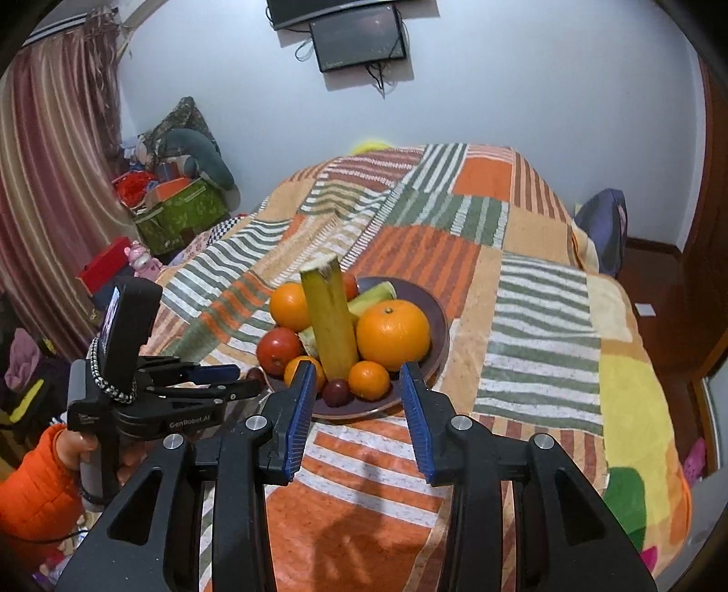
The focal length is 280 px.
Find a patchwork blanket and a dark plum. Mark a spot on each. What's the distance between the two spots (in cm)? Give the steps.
Patchwork blanket: at (537, 328), depth ≈ 24.5 cm
Dark plum: at (336, 391), depth ≈ 22.4 cm
Offset in the image plane ≈ 20.7 cm
Depth offset = 24.5 − 22.4 = 2.1 cm
Total distance = √(offset in the image plane² + depth offset²) = √(20.7² + 2.1²) = 20.8 cm
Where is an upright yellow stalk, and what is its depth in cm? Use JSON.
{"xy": [329, 328], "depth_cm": 22.3}
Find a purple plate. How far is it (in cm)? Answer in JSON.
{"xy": [436, 313], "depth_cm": 27.5}
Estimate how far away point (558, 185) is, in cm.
105.7
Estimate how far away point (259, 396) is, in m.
0.251
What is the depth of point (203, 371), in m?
0.237
